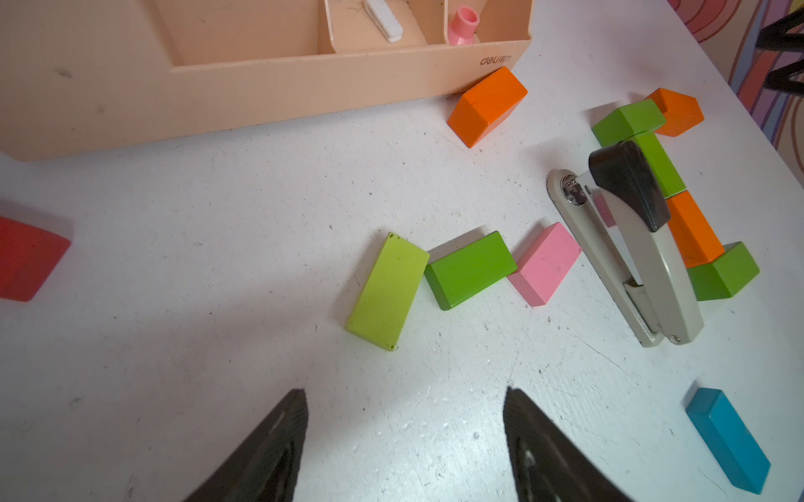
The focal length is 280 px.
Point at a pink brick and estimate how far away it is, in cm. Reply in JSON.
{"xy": [548, 260], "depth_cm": 20.3}
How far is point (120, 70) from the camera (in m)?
0.119
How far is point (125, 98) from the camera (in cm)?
13.0
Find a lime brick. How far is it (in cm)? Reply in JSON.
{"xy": [381, 311], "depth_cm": 15.8}
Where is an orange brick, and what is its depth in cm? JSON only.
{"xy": [487, 103], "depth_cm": 21.1}
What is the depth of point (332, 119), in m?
0.201
